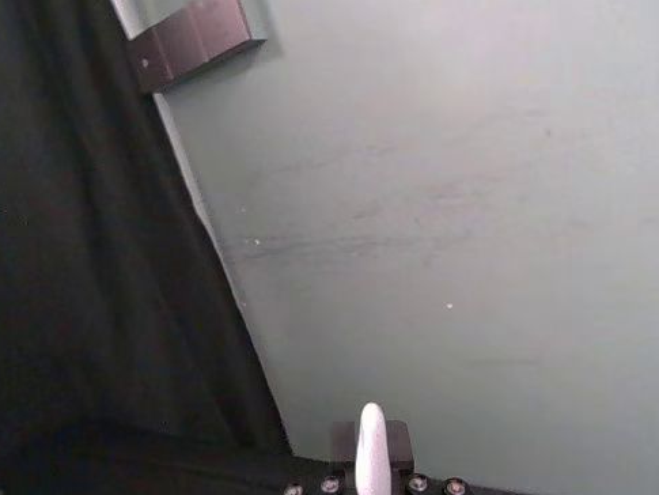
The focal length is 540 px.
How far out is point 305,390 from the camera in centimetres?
100.0

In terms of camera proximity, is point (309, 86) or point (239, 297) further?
point (239, 297)

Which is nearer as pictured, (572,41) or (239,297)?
(572,41)

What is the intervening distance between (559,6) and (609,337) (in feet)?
1.308

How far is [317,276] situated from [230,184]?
0.220m

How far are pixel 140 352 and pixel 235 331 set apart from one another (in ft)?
0.558

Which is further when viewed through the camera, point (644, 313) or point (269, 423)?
point (269, 423)

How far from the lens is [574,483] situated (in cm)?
76.2

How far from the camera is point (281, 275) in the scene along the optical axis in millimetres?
928

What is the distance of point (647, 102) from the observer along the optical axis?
0.556 meters

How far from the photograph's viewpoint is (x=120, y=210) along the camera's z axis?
0.914 meters

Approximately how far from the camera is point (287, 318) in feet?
3.143

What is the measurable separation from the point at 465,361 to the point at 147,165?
24.02 inches

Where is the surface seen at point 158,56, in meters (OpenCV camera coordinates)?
(-0.274, -0.306, 0.850)

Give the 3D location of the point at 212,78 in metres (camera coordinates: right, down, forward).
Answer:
(-0.188, -0.273, 0.857)

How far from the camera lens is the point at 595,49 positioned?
1.848 feet

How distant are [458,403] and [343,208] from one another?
34.6cm

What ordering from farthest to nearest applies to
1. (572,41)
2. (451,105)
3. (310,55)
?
(310,55)
(451,105)
(572,41)

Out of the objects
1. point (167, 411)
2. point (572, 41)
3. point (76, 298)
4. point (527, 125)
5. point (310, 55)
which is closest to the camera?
point (572, 41)

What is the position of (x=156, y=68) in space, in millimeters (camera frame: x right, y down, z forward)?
(-280, -291, 862)

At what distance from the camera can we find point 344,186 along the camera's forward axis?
795 mm

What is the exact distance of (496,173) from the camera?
26.25 inches

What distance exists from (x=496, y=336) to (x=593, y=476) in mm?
237
